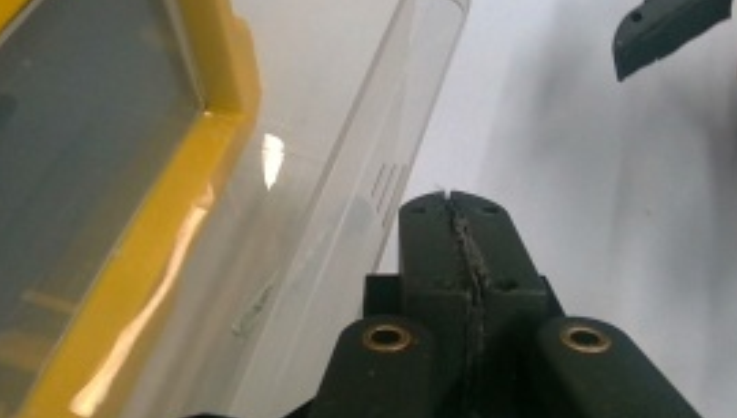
In terms of depth, which comes first from the camera: the spot at (320, 132) or the spot at (96, 318)?
A: the spot at (320, 132)
B: the spot at (96, 318)
B
In terms of depth, which comes first from the camera: the spot at (4, 25) or the spot at (416, 168)?
A: the spot at (416, 168)
B: the spot at (4, 25)
B
At what distance from the camera does the spot at (252, 209) appear?
A: 8.2 inches
B: 2.8 inches
C: 14.0 inches
D: 4.8 inches
A
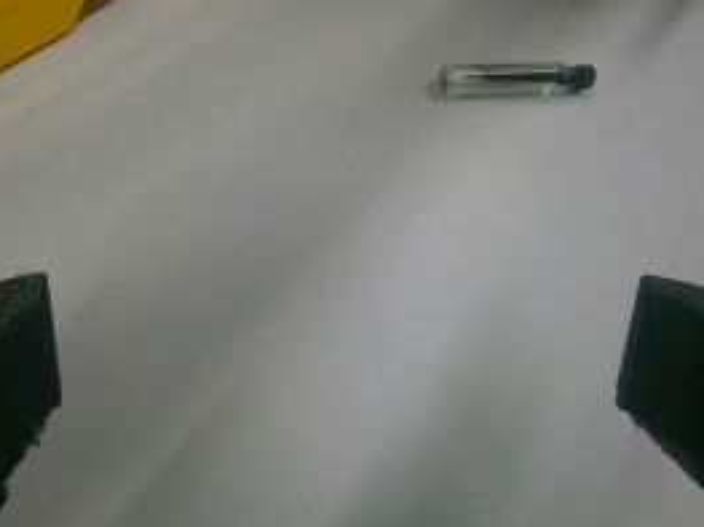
In terms of depth, which comes first from the camera: the spot at (472, 399) or the spot at (159, 62)?
A: the spot at (159, 62)
B: the spot at (472, 399)
B
At what distance from the camera does the spot at (608, 54) appear?
A: 4.2 inches
B: 8.9 inches
B
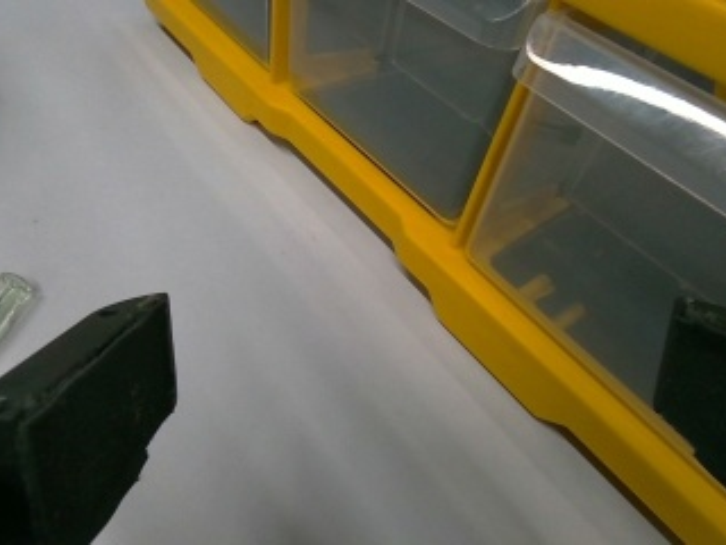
In terms of depth, which comes first from the camera: the spot at (357, 314) or the spot at (246, 169)?
A: the spot at (246, 169)
B: the spot at (357, 314)
B
At what distance from the camera does the spot at (493, 359) appear?
A: 6.6 inches
B: 26.3 inches
C: 13.2 inches
D: 52.7 inches
A
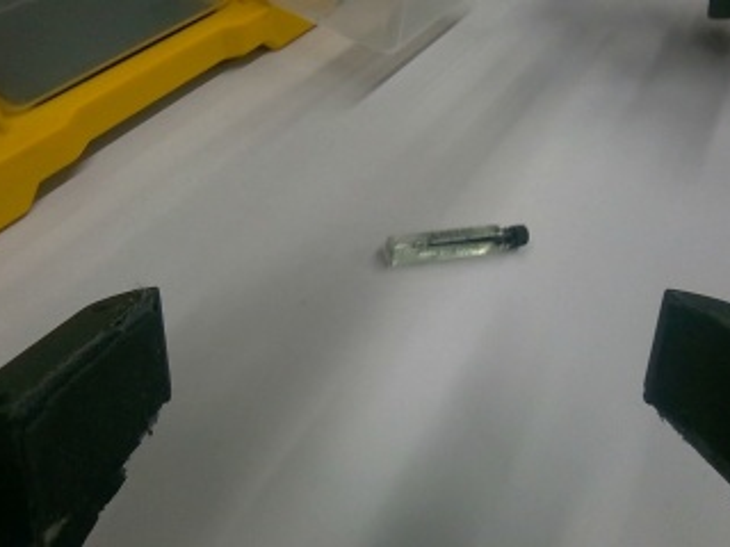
In terms of depth, which comes first from the camera: the spot at (455, 194) or the spot at (578, 399)?
A: the spot at (578, 399)
B: the spot at (455, 194)
A
At what distance from the camera does the spot at (503, 121) appear?
A: 13.4 inches
B: 19.6 inches
C: 6.3 inches
D: 9.2 inches
D
